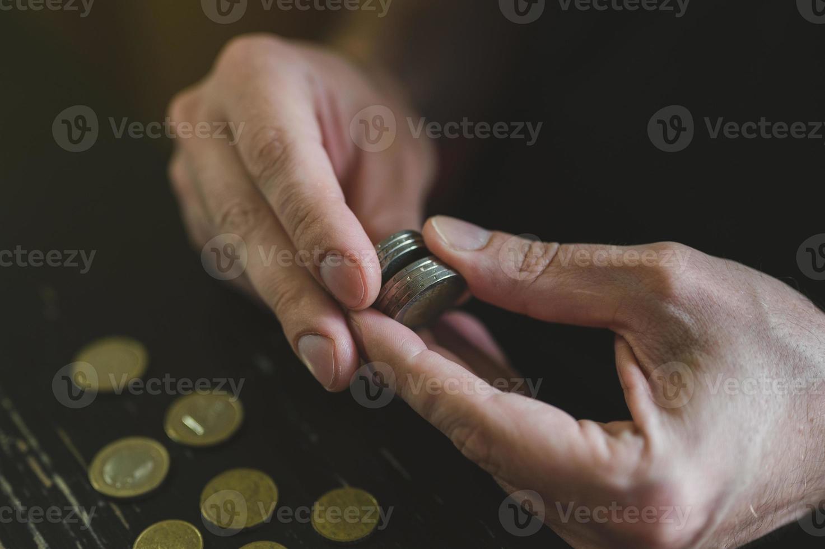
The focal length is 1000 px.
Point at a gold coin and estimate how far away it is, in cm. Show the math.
Location: (204, 418)
Opposite edges: (164, 426), (242, 411)
Span in pixels = √((242 − 164)² + (426 − 411)²) = 79 px
Real span ≈ 2.2 cm
Depth = focal length × real span ÷ span in pixels = 1000 × 2.2 ÷ 79 = 27.8 cm
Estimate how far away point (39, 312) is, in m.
0.312
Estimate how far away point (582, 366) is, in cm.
29.6
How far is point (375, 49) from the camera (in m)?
0.362
